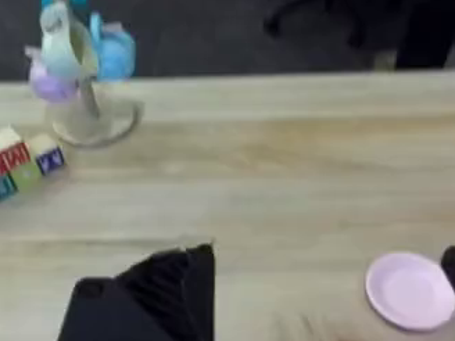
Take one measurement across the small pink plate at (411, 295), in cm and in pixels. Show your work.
True size ≈ 7.7 cm
Opposite edges: (391, 254), (429, 330)
Apparent size = √((429 − 391)² + (330 − 254)²) = 85 px
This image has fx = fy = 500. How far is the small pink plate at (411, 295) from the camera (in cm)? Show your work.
Distance = focal length × true size ÷ apparent size = 500 × 7.7 ÷ 85 = 45.3 cm
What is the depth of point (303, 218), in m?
0.521
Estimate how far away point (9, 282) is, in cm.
48.1
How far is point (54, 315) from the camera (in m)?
0.458
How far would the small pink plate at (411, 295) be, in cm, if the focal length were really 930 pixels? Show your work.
Distance = focal length × true size ÷ apparent size = 930 × 7.7 ÷ 85 = 84.2 cm
